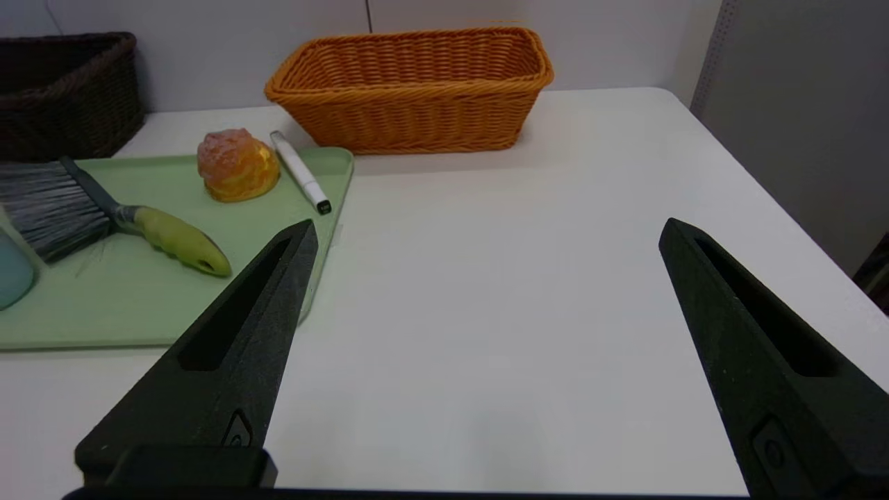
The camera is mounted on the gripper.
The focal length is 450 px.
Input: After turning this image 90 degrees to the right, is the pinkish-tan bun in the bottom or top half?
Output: top
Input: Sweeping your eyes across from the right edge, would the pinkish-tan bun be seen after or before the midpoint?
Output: after
